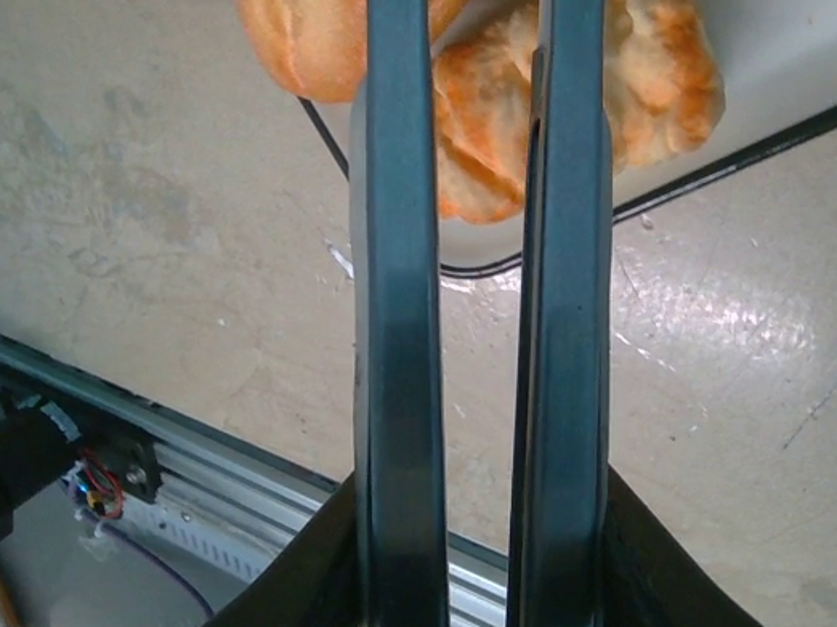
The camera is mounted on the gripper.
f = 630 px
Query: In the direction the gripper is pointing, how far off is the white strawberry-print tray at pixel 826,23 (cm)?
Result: 12.8 cm.
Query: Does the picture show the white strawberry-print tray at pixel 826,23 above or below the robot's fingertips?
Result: Above.
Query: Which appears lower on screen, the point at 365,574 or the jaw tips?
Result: The point at 365,574.
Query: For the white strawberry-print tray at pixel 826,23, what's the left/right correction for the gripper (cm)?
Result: Right: 10.0 cm.
